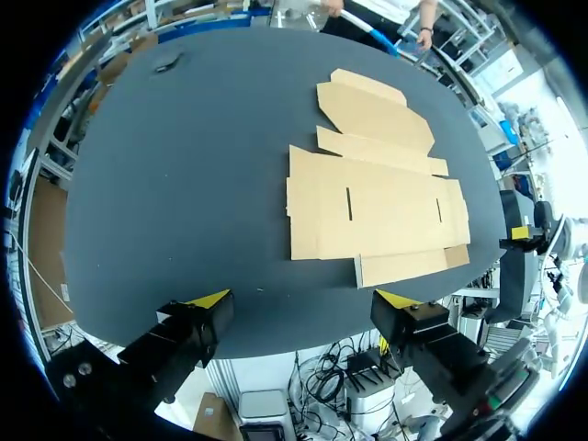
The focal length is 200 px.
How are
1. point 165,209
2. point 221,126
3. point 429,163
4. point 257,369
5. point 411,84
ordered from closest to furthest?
point 165,209
point 221,126
point 429,163
point 411,84
point 257,369

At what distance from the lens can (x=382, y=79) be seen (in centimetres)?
33.6

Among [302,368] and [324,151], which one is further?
[302,368]

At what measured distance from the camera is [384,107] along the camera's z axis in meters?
0.307

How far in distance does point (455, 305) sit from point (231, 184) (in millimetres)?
1898

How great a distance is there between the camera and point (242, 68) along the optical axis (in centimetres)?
25.4

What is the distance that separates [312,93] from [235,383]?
1193 millimetres

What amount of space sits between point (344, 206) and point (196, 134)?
22.6 centimetres

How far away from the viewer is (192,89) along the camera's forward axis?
0.742 feet

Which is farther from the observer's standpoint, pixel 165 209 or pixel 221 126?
pixel 221 126

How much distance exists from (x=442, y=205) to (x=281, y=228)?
303mm

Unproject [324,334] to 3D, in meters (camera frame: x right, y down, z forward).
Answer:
(0.028, 0.133, 0.211)

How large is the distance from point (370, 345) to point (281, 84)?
1186 millimetres

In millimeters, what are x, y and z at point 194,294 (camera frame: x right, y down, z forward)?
(-122, 77, 186)

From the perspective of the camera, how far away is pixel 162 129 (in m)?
0.205

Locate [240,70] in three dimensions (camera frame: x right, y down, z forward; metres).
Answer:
(-0.112, -0.285, 0.252)

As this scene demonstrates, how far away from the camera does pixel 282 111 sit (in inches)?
9.90

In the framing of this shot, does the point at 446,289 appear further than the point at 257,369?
No

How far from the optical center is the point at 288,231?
0.732ft

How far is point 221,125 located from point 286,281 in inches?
8.84

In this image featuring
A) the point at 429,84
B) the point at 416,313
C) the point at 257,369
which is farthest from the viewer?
the point at 257,369

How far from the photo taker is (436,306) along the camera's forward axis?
0.245 feet

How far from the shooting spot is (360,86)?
0.993 ft
